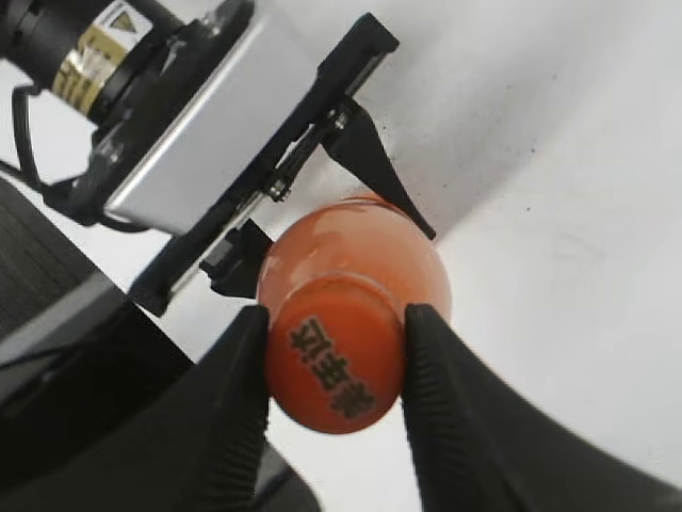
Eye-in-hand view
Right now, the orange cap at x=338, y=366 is 0.017 m from the gripper tips.
